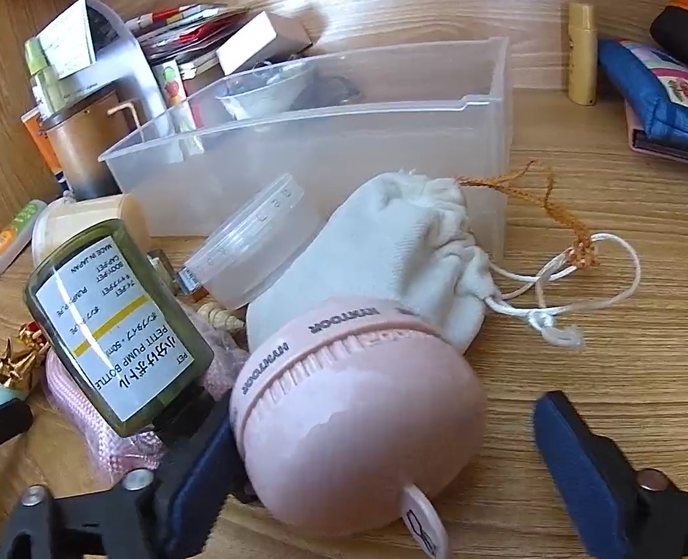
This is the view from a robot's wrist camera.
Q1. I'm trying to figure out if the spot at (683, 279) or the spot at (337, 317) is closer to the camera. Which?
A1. spot at (337, 317)

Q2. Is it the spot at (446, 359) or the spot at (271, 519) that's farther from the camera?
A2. spot at (271, 519)

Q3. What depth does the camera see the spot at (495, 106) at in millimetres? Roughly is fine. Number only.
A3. 133

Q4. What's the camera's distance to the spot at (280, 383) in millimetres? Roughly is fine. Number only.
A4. 83

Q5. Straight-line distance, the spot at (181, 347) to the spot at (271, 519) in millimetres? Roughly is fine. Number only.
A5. 62

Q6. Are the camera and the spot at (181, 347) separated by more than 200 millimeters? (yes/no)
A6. No

